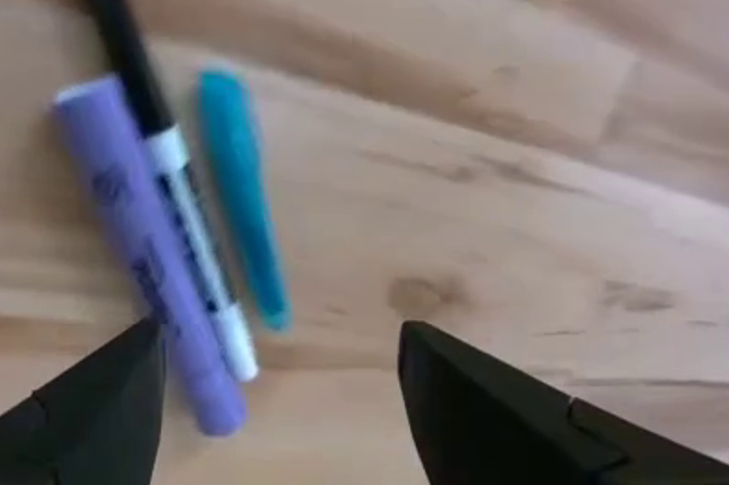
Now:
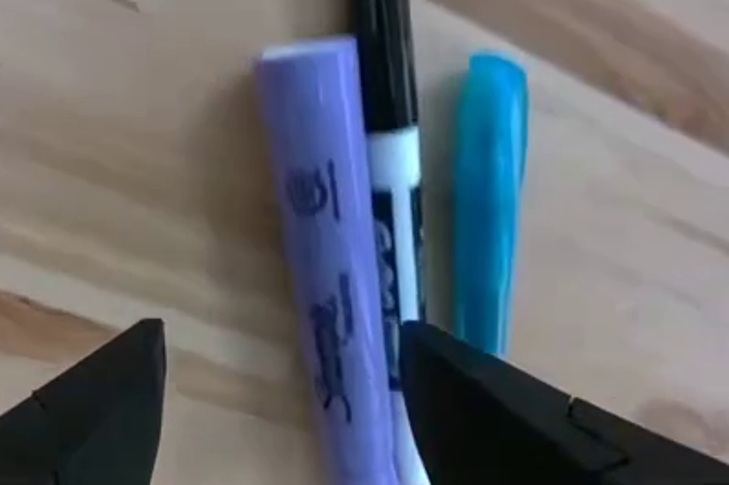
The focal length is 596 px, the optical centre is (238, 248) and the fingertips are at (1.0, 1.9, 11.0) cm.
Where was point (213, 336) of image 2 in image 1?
[70, 302]
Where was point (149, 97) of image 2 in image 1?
out of view
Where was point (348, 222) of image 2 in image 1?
[141, 201]
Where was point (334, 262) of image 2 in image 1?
[139, 231]
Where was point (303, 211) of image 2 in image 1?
[106, 199]
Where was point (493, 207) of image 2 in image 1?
[241, 171]
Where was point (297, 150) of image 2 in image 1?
[94, 160]
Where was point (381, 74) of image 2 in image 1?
[144, 95]
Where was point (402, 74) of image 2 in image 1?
[158, 93]
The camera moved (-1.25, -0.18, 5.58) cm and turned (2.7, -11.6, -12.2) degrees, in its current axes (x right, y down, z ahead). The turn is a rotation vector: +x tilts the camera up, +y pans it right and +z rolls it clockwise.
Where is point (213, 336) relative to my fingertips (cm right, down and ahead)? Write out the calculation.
In image 1: (70, 302)
Lens distortion: small
With the camera's turn undone = (70, 302) rotated by (-2.7, 11.6, 12.2) degrees = (183, 305)
Disparity in y = 305 - 336 = -31 px
Pixels from centre = 305 - 248 = 57 px
Depth = (focal length · move down - pixels from centre · move ahead) / disparity = (596 · (-0.18) - 57 · 5.58) / (-31) = (-107.28 - 318.06) / (-31) = -425.34 / (-31) = 13.7 cm
Right of the camera = (x - centre x) · depth / focal length = (213 - 238) · 13.7 / 596 = -0.6 cm
Down from the camera = (y - centre y) · depth / focal length = (336 - 248) · 13.7 / 596 = 2.0 cm
From the fingertips = (right, down, depth) - fingertips = (-0.6, 2.0, 13.7) - (1.0, 1.9, 11.0) = (-1.6, 0.1, 2.7) cm
Between the fingers? no
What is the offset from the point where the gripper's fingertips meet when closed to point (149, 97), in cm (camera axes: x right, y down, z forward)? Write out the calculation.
In image 1: out of view, so can't triangulate
Estimated depth ≈ 12.1 cm
Right of the camera = (x - centre x) · depth / focal length = (149 - 238) · 12.1 / 596 = -1.8 cm
Down from the camera = (y - centre y) · depth / focal length = (97 - 248) · 12.1 / 596 = -3.1 cm
From the fingertips = (right, down, depth) - fingertips = (-1.8, -3.1, 12.1) - (1.0, 1.9, 11.0) = (-2.8, -5.0, 1.1) cm
Between the fingers? no
